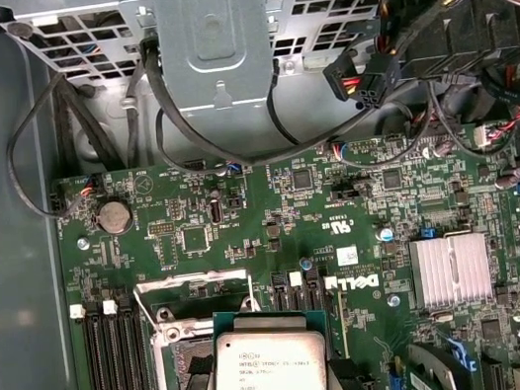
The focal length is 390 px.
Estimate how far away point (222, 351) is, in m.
0.148
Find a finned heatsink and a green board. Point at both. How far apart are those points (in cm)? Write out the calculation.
Finned heatsink: pixel (451, 268), depth ≈ 24.1 cm
Green board: pixel (286, 213), depth ≈ 25.3 cm
Gap in the image plane ≈ 10.7 cm
Depth gap = 25.3 - 24.1 = 1.2 cm
Total distance = √(gap in the image plane² + depth gap²) = √(10.7² + 1.2²) = 10.8 cm
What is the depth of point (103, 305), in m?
0.243
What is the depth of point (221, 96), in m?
0.172
